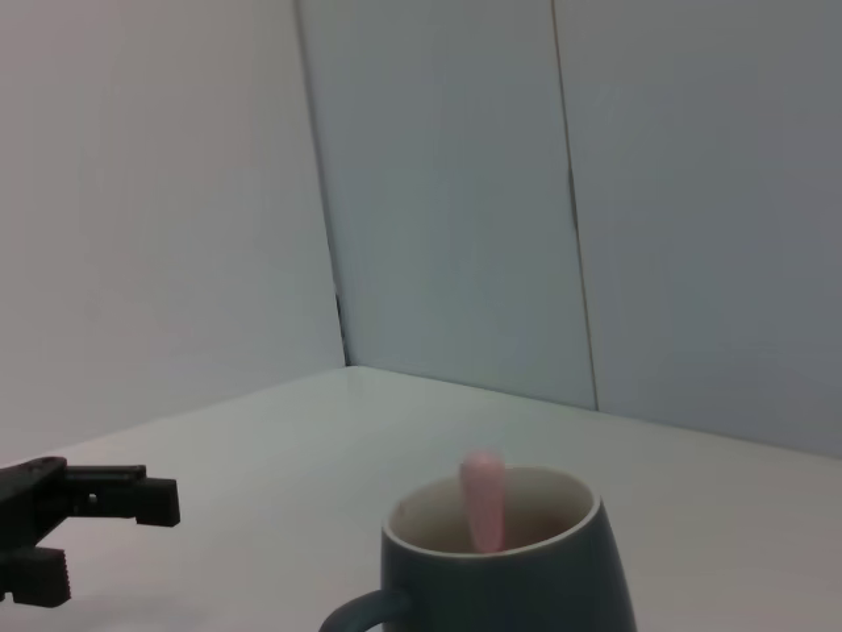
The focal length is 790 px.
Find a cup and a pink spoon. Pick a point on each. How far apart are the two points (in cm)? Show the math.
Cup: at (557, 579), depth ≈ 25.7 cm
Pink spoon: at (490, 519), depth ≈ 31.2 cm
Difference across the image ≈ 1.8 cm
Depth difference = 31.2 - 25.7 = 5.5 cm
Distance = √(difference across the image² + depth difference²) = √(1.8² + 5.5²) = 5.8 cm
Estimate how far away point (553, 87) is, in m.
0.632
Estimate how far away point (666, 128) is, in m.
0.559
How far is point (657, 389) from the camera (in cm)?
61.5
